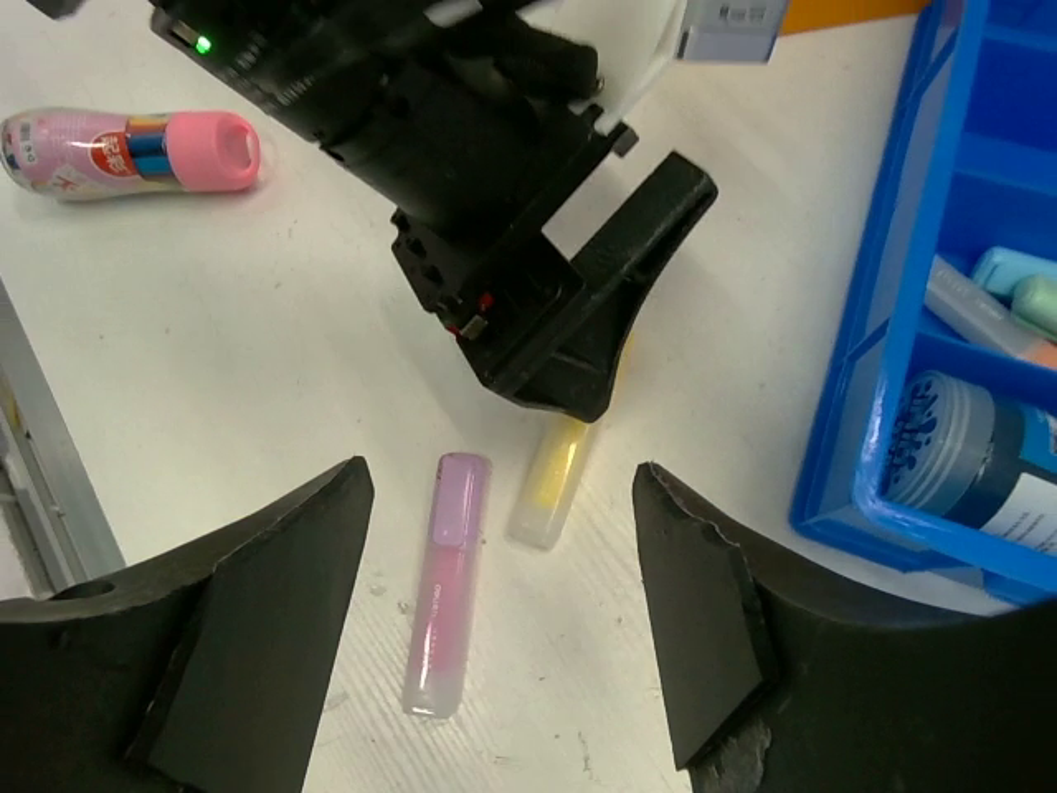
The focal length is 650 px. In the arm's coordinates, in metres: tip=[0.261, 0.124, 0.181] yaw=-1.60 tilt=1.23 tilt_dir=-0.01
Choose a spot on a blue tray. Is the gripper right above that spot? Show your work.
Blue tray: at (966, 182)
Where the gripper would land: (531, 560)
Offset right in the picture ≈ 0.201 m
Offset up in the picture ≈ 0.162 m
Picture right, in the arm's axes = (cos(yaw), sin(yaw)) = (cos(-1.60), sin(-1.60)) = (-0.029, -1.000)
Picture up, in the arm's axes = (-sin(yaw), cos(yaw)) = (1.000, -0.029)
Move = offset right × picture right + offset up × picture up = 0.201 × (-0.029, -1.000) + 0.162 × (1.000, -0.029) = (0.156, -0.206) m
Goal = tip + move = (0.261, 0.124) + (0.156, -0.206) = (0.417, -0.082) m
Distance to move = √(0.156² + (-0.206)²) = 0.258 m
Lined up (within 0.02 m)? 0.258 ≥ 0.02, so no
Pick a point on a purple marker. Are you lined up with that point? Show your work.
Purple marker: at (431, 686)
Where the gripper would land: (531, 560)
Offset right in the picture ≈ -0.042 m
Offset up in the picture ≈ -0.054 m
Picture right, in the arm's axes = (cos(yaw), sin(yaw)) = (cos(-1.60), sin(-1.60)) = (-0.029, -1.000)
Picture up, in the arm's axes = (-sin(yaw), cos(yaw)) = (1.000, -0.029)
Move = offset right × picture right + offset up × picture up = -0.042 × (-0.029, -1.000) + (-0.054) × (1.000, -0.029) = (-0.053, 0.044) m
Goal = tip + move = (0.261, 0.124) + (-0.053, 0.044) = (0.208, 0.168) m
Distance to move = √((-0.053)² + 0.044²) = 0.069 m
Lined up (within 0.02 m)? 0.069 ≥ 0.02, so no
